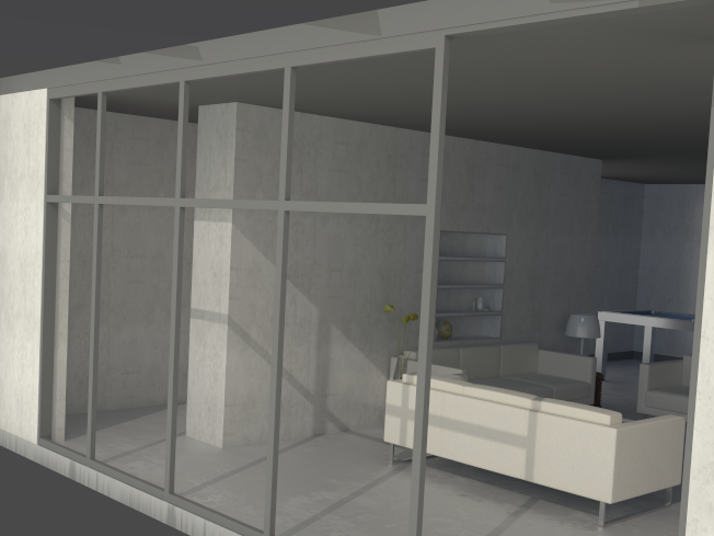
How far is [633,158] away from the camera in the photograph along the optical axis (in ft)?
31.9

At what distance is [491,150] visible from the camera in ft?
29.2

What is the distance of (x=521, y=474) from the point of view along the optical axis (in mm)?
5964

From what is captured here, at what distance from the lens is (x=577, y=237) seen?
32.5ft

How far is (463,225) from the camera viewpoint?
8720mm

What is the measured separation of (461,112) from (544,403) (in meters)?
2.17

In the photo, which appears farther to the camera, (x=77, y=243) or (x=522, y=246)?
(x=522, y=246)

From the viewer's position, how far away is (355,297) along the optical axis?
7.88 m

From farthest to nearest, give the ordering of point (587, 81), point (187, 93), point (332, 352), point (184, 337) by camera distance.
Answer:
point (184, 337), point (332, 352), point (187, 93), point (587, 81)

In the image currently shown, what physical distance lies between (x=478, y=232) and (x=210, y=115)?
9.30ft

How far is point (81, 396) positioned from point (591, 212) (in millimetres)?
5378

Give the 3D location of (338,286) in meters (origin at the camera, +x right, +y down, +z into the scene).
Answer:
(-0.14, 0.15, 7.75)

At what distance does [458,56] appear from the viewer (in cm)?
470

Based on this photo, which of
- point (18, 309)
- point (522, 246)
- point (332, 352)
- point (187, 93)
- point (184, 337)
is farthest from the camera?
point (522, 246)

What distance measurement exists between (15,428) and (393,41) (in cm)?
448

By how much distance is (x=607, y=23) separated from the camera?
12.5ft

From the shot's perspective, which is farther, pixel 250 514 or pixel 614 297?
pixel 614 297

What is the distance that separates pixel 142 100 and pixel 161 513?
3.08 m

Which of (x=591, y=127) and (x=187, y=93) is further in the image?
(x=591, y=127)

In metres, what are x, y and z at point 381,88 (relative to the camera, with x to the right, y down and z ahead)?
(0.15, -1.08, 5.90)

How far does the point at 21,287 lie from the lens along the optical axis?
711 cm

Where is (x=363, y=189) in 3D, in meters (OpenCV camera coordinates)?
(0.05, -0.64, 7.86)

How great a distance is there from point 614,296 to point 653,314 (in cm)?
143
